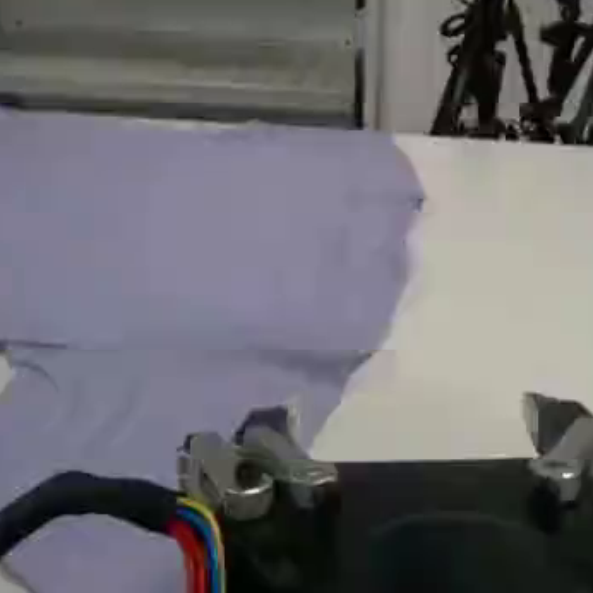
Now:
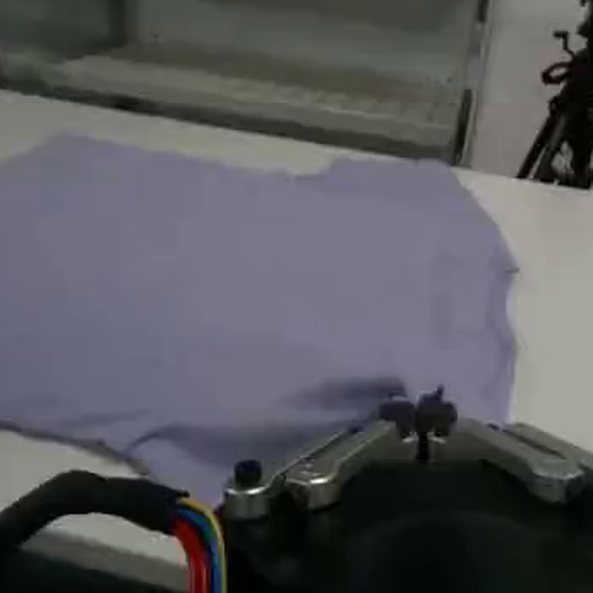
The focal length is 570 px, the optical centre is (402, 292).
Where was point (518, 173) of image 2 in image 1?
[428, 131]
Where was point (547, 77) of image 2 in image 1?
[445, 31]
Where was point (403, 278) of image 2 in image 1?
[290, 252]
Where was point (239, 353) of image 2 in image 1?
[101, 358]
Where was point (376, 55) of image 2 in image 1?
[266, 23]
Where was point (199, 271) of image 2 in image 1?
[57, 272]
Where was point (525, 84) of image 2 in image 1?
[424, 42]
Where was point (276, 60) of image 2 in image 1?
[159, 38]
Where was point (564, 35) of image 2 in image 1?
out of view
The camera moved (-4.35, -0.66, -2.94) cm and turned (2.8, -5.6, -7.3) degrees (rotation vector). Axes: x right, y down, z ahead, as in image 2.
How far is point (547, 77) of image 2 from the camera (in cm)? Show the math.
Match in image 1: (445, 31)
Lens distortion: small
Without the rotation = (445, 31) rotated by (-2.8, 5.6, 7.3) degrees = (531, 71)
Disparity in x = 531 - 547 = -16 px
Pixels from centre = 531 - 402 = 129 px
Depth = (focal length * move right - pixels from centre * move ahead) / disparity = (570 * (-4.35) - 129 * (-2.94)) / (-16) = (-2479.5 - (-379.26)) / (-16) = -2100.24 / (-16) = 131.3 cm
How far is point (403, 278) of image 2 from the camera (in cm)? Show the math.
Match in image 1: (290, 252)
Lens distortion: small
Without the rotation = (290, 252) rotated by (-2.8, 5.6, 7.3) degrees = (351, 270)
Disparity in x = 351 - 403 = -52 px
Pixels from centre = 351 - 402 = -51 px
Depth = (focal length * move right - pixels from centre * move ahead) / disparity = (570 * (-4.35) - (-51) * (-2.94)) / (-52) = (-2479.5 - 149.94) / (-52) = -2629.44 / (-52) = 50.6 cm
